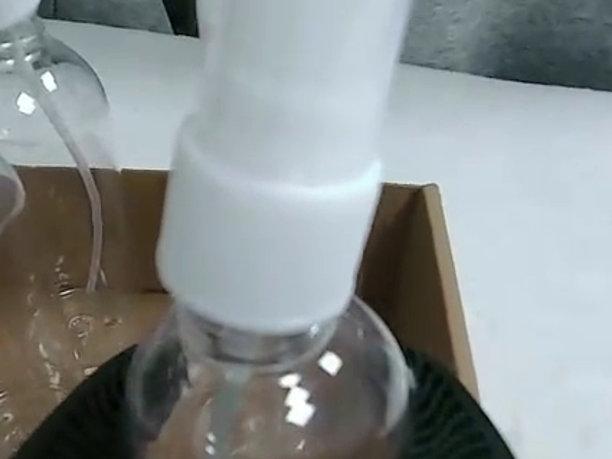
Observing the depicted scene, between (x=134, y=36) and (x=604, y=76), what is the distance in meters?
0.244

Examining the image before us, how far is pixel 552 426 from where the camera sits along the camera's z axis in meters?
0.181

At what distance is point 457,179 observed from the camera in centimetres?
26.9

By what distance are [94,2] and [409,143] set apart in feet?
0.680

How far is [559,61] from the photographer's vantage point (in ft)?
1.047

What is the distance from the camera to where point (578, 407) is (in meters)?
0.186

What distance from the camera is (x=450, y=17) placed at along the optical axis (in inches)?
12.45

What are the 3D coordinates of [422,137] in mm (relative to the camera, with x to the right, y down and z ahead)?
(51, -40, 293)

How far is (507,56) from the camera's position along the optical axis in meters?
0.323

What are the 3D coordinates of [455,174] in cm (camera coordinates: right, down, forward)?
(6.2, -2.2, 27.2)

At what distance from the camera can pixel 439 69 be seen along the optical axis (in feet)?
1.091

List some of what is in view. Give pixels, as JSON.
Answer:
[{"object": "capped bottle", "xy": [268, 389]}]

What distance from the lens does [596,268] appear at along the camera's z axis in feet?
0.757
